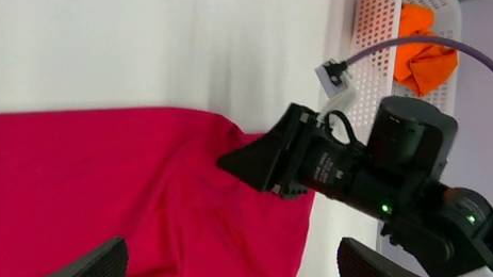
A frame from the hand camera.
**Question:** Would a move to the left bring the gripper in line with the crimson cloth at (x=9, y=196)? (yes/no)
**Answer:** Yes

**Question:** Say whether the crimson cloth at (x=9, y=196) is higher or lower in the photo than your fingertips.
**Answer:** The crimson cloth at (x=9, y=196) is higher in the photo.

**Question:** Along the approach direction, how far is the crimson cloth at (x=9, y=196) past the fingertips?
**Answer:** About 0.162 meters along the axis.

